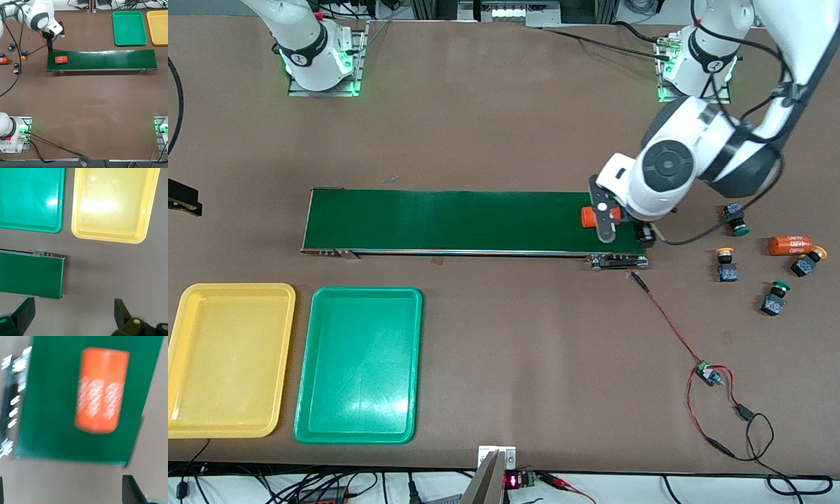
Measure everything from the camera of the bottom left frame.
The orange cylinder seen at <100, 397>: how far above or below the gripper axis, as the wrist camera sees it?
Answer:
Approximately 6.4 cm up.
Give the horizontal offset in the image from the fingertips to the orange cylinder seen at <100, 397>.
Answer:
Probably 3.4 cm to the right.
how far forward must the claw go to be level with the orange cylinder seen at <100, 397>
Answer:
The orange cylinder seen at <100, 397> is 5.0 cm ahead.
